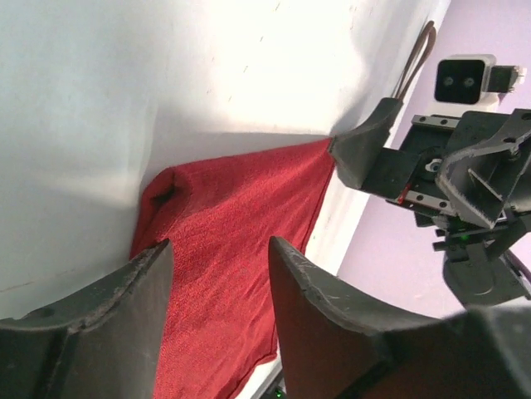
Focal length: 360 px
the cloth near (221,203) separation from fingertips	3.0 cm
